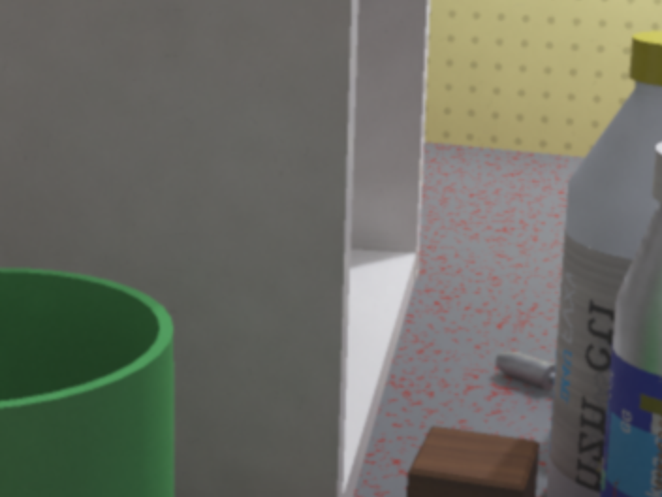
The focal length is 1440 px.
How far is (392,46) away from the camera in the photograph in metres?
0.690

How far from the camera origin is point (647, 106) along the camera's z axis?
0.450 m

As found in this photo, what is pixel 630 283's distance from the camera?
15.52 inches

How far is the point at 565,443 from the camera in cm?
48.2

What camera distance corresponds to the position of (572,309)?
469 millimetres

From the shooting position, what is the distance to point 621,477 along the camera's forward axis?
40.3cm
